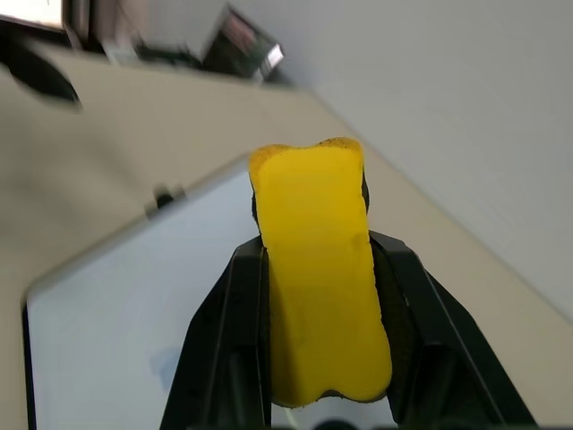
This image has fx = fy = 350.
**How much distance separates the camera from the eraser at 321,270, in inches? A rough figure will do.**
3 in.

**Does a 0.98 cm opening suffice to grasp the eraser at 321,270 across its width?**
Nope.

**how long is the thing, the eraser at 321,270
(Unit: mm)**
57 mm.

